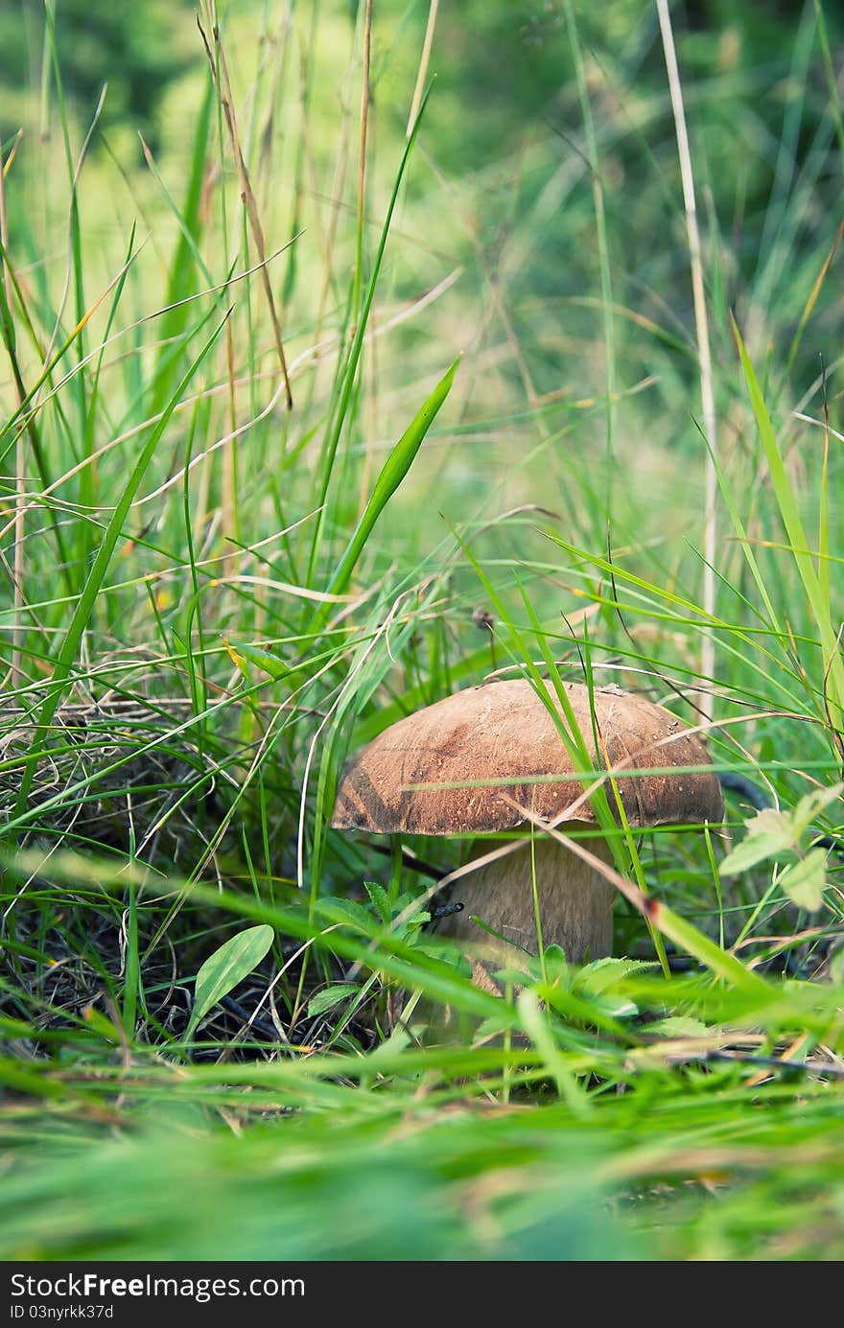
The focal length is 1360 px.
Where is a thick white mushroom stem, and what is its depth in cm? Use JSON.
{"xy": [554, 896], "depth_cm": 38.6}
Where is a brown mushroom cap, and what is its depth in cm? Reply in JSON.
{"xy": [523, 756], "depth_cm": 35.3}
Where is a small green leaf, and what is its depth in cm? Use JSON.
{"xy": [227, 969], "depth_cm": 35.0}
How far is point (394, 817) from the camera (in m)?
0.362
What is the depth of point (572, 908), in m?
0.386
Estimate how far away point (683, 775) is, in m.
0.358
